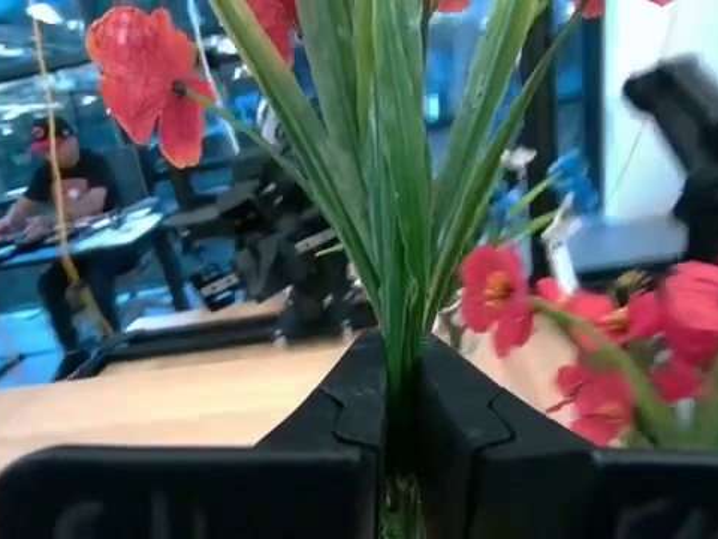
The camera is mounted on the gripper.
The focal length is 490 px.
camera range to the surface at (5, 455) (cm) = 36.6
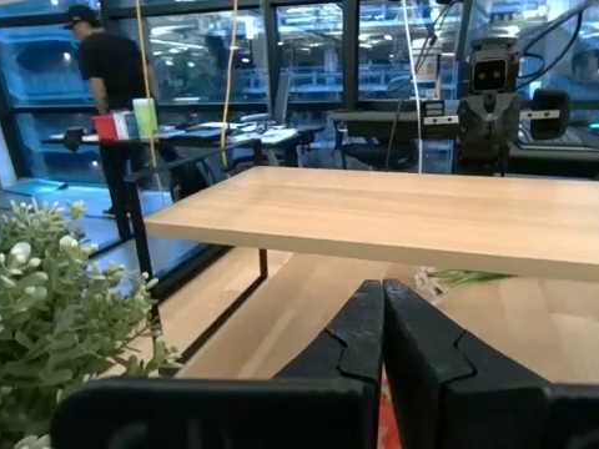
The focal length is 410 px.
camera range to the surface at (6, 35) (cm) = 367.2
